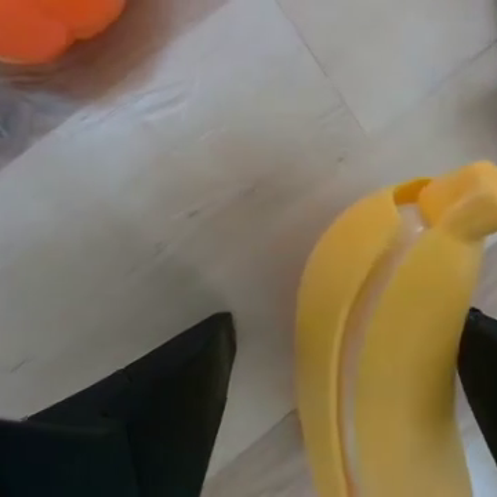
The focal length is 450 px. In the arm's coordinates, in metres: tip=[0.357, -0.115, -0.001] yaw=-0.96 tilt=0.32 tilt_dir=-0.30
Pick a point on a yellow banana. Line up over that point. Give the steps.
Yellow banana: at (394, 338)
Where the gripper would land: (338, 330)
Error right in the picture ≈ 0.002 m
Error up in the picture ≈ 0.007 m
Picture right, in the arm's axes = (cos(yaw), sin(yaw)) = (cos(-0.96), sin(-0.96)) = (0.574, -0.819)
Picture up, in the arm's axes = (-sin(yaw), cos(yaw)) = (0.819, 0.574)
Move = error right * picture right + error up * picture up = 0.002 * (0.574, -0.819) + 0.007 * (0.819, 0.574) = (0.007, 0.002) m
Target = tip + move = (0.357, -0.115) + (0.007, 0.002) = (0.364, -0.113) m
Distance to move = sqrt(0.007^2 + 0.002^2) = 0.007 m
Already lined up (within 0.02 m)? 0.007 < 0.02, so yes
